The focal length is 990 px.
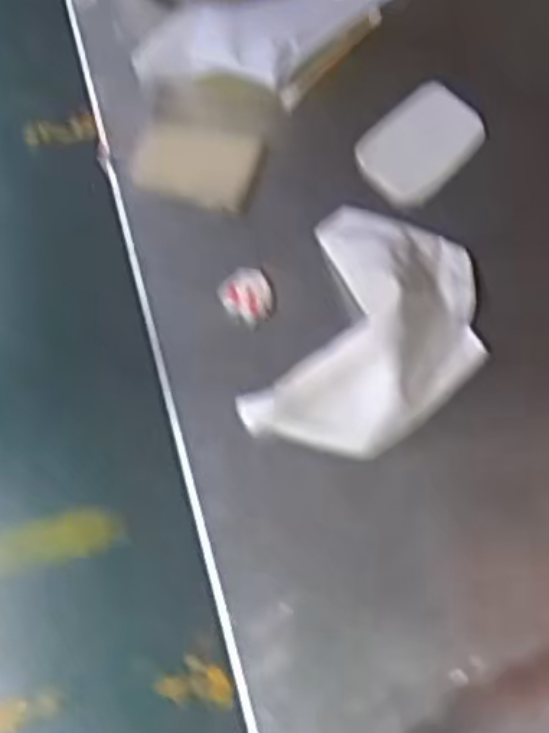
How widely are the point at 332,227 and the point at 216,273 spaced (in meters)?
0.057

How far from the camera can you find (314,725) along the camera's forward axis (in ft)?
1.284

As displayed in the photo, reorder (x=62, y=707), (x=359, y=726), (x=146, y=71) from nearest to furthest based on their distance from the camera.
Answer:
(x=359, y=726)
(x=62, y=707)
(x=146, y=71)

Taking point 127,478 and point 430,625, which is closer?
point 430,625

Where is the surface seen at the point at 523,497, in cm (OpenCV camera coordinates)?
(10.7, 5.6, 41.7)

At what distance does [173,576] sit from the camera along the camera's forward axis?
0.438 metres

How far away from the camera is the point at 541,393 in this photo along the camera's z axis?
432mm

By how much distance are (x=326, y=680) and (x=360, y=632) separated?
0.022m

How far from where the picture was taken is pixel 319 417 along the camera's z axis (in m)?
0.421

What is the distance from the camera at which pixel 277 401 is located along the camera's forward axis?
419mm

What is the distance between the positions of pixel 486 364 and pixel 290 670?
0.151 meters

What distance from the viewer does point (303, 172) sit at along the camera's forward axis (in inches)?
18.78

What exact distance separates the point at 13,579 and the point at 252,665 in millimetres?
119

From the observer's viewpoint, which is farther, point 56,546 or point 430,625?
point 56,546

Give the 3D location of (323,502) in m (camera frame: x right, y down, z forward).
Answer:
(0.021, 0.057, 0.420)

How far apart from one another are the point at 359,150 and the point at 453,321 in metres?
0.095

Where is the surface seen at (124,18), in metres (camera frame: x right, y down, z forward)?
(-0.076, -0.178, 0.504)

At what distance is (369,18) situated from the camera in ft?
1.595

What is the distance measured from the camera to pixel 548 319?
0.442 m

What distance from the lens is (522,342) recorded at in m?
0.438

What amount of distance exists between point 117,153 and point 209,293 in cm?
8.7

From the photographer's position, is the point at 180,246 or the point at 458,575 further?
the point at 180,246

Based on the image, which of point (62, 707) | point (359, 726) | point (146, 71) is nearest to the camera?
point (359, 726)
